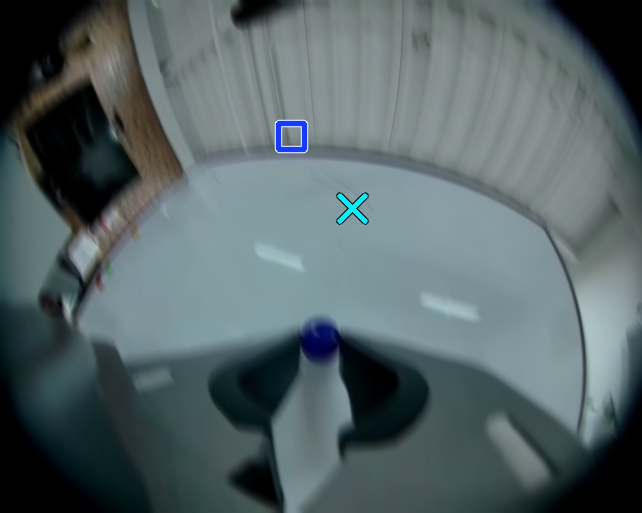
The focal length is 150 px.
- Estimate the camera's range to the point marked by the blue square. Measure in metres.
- I'd say 1.401 m.
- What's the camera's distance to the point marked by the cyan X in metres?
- Around 0.206 m.
